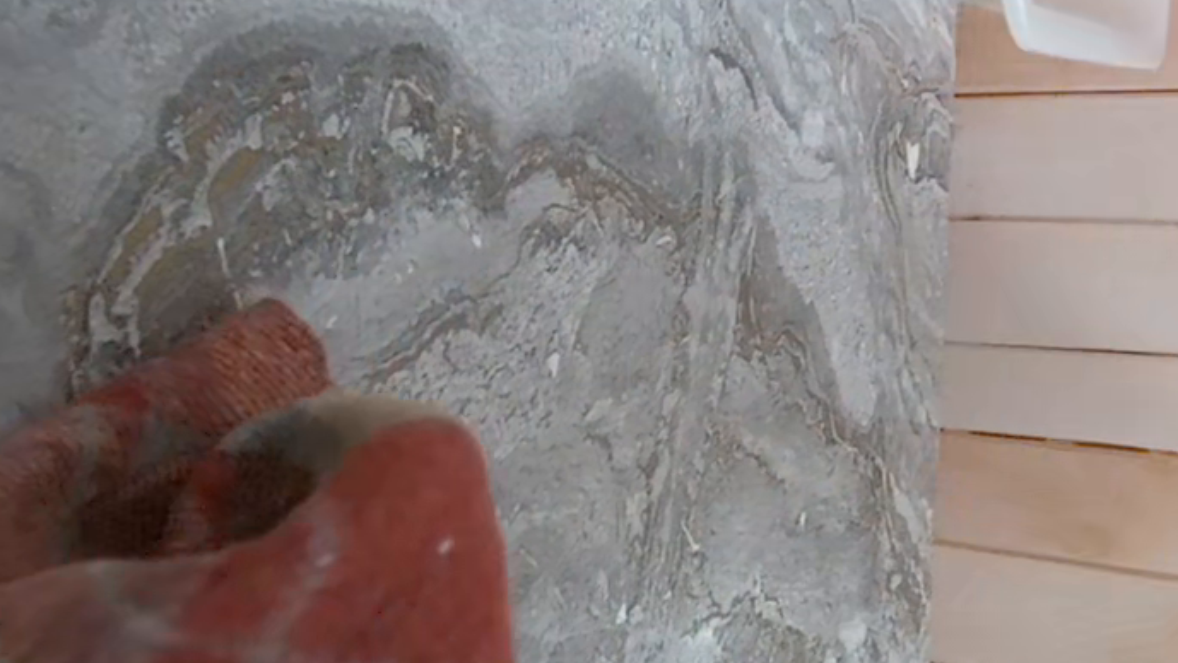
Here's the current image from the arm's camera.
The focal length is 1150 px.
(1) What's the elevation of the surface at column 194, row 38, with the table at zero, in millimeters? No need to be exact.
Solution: 0 mm
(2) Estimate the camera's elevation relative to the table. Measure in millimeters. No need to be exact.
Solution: 178 mm
